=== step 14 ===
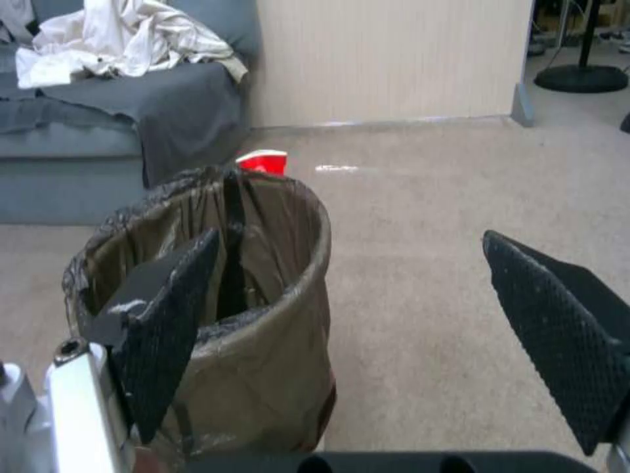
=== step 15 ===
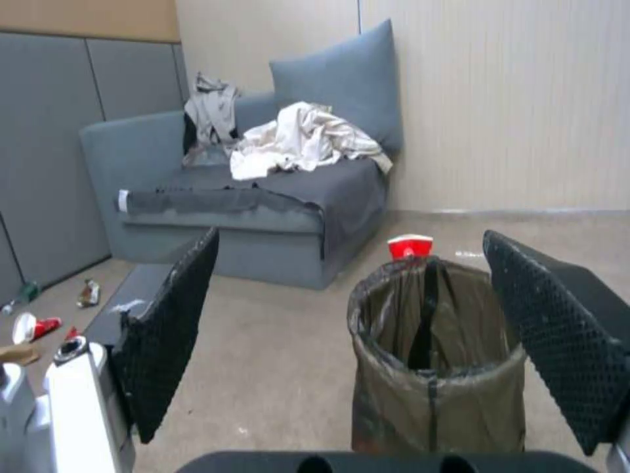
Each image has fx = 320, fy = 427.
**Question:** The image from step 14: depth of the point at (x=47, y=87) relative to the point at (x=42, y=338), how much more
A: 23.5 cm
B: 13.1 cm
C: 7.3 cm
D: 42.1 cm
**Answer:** A: 23.5 cm

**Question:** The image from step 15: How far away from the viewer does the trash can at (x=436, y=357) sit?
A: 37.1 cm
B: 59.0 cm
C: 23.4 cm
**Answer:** B: 59.0 cm

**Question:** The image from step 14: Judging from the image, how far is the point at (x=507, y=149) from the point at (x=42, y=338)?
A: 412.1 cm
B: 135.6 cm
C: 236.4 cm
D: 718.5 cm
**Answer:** B: 135.6 cm

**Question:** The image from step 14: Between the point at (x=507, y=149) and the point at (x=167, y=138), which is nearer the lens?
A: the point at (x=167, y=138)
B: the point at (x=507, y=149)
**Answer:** A: the point at (x=167, y=138)

